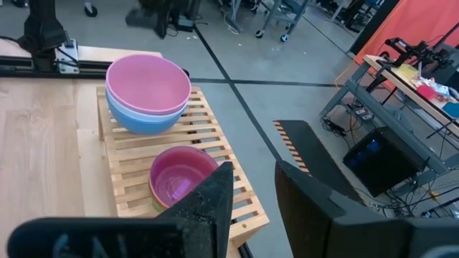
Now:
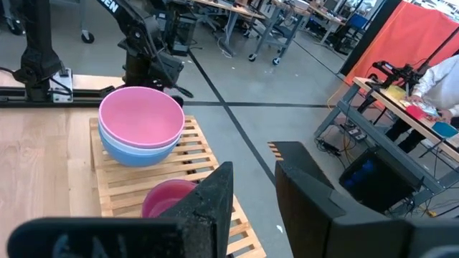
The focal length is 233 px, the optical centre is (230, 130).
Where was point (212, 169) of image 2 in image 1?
[218, 140]
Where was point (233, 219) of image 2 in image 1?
[238, 187]
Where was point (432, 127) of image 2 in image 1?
[442, 107]
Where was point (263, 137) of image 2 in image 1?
[268, 116]
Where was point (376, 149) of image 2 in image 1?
[383, 129]
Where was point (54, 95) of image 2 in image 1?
[60, 66]
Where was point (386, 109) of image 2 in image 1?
[396, 89]
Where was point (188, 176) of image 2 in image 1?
[193, 145]
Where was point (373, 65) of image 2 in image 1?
[385, 42]
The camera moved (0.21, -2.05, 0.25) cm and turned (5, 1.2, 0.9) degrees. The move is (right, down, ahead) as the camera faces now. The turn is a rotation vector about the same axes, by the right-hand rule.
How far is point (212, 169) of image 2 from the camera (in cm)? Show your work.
Same point in image 1: (218, 140)
Lens distortion: small
Without the rotation = (218, 140) rotated by (-5, -1.2, -0.9) degrees = (213, 161)
Disparity in y = 161 - 169 = -8 px, too small to triangulate
Estimated depth ≈ 54.4 cm
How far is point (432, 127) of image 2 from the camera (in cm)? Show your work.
Same point in image 1: (442, 107)
Lens distortion: small
Without the rotation = (442, 107) rotated by (-5, -1.2, -0.9) degrees = (432, 124)
Disparity in y = 124 - 127 = -3 px, too small to triangulate
Estimated depth ≈ 196.3 cm
